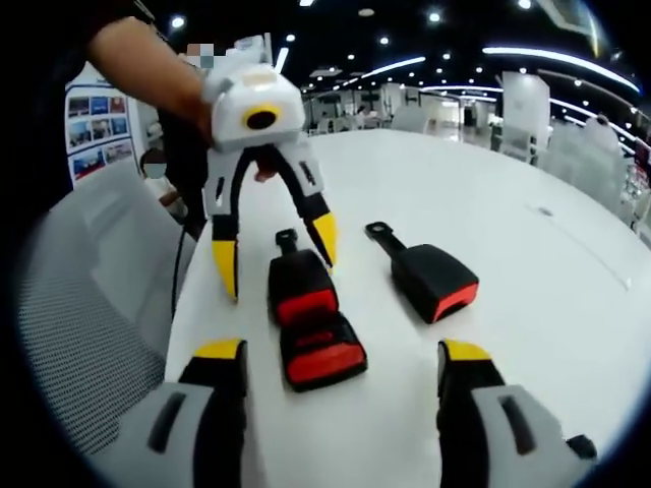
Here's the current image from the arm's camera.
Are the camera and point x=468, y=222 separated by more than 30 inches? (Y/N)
N.
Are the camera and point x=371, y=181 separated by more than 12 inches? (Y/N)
Y.
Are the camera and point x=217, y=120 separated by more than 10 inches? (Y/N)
N.
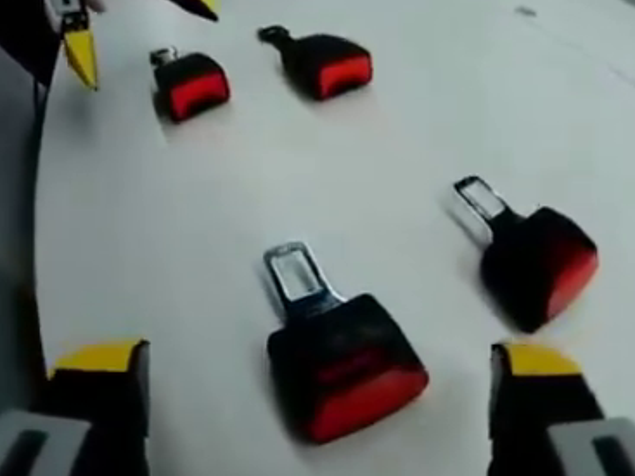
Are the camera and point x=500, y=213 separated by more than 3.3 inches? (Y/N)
Y.
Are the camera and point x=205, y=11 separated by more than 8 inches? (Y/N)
Y.
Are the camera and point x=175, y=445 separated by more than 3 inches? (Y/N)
Y.
